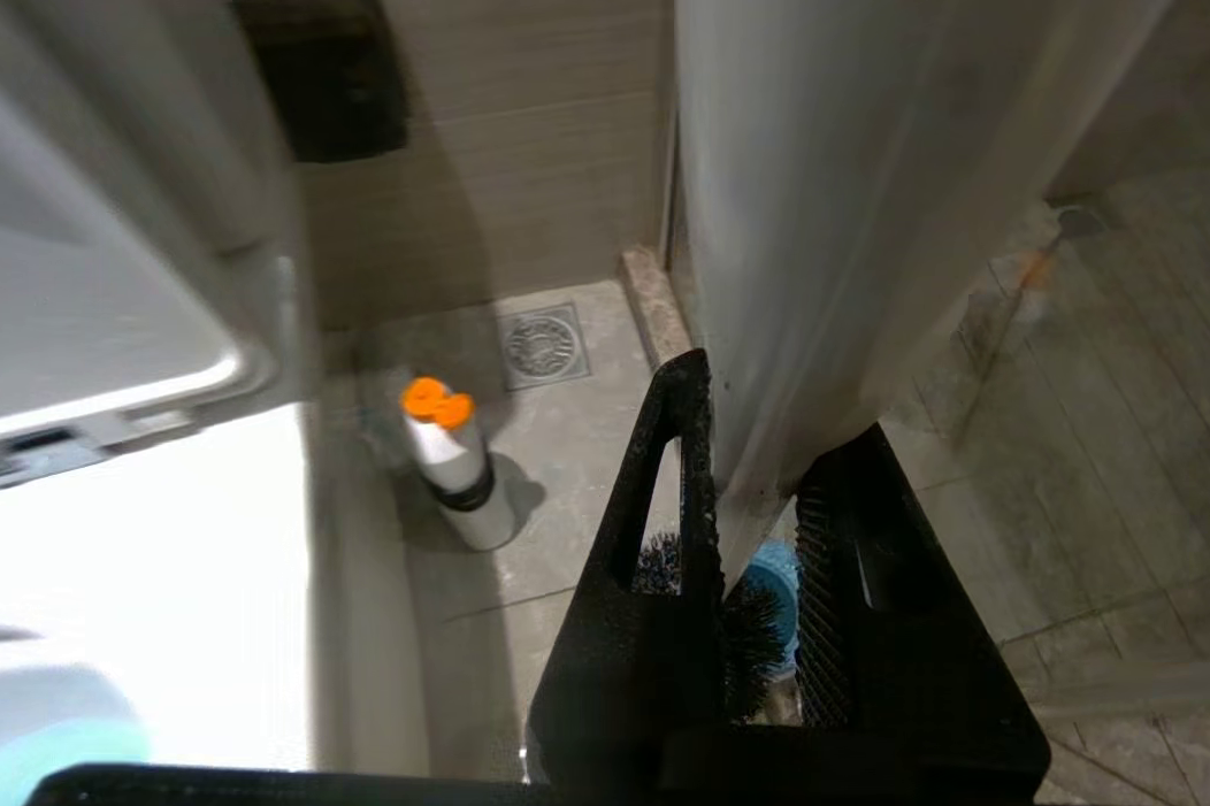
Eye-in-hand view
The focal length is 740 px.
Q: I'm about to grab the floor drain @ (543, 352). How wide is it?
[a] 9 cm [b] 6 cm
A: [a] 9 cm
